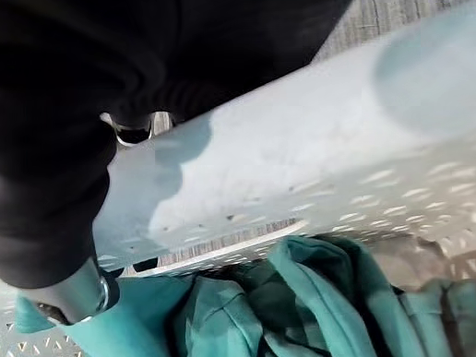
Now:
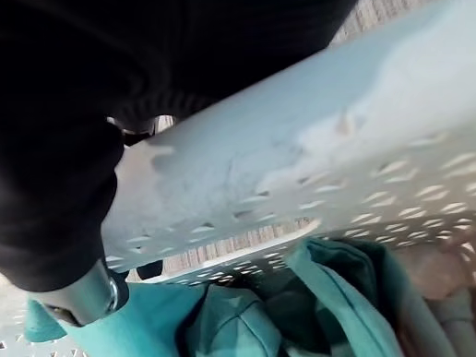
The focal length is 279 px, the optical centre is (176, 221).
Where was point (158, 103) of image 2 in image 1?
on the gripper
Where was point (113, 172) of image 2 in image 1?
on the gripper
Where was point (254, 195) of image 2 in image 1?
moved
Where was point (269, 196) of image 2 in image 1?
moved
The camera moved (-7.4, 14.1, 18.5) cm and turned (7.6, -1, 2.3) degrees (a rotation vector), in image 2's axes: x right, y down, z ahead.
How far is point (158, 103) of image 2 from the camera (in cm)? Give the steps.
In image 1: it moves with the camera, so can't triangulate
Depth ≈ 6.8 cm
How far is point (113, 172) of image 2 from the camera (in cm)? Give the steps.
In image 1: it moves with the camera, so can't triangulate
Depth ≈ 6.3 cm
